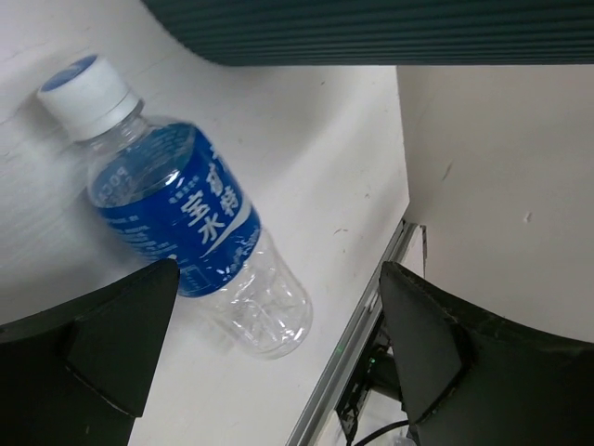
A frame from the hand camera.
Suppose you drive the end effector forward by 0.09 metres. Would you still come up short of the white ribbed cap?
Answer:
No
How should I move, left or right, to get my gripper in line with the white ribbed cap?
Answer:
left
